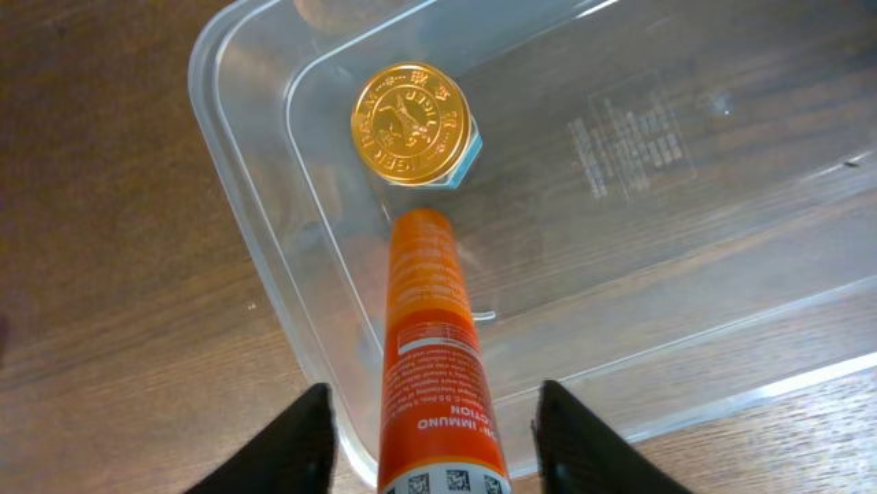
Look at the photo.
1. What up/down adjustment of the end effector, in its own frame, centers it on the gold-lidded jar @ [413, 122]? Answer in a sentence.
The gripper should go 4.5 centimeters up.
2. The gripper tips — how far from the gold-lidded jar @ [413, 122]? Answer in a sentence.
That's about 9.0 centimeters.
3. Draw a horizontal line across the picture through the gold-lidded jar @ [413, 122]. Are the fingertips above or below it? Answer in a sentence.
The fingertips appear below the gold-lidded jar @ [413, 122] in the picture.
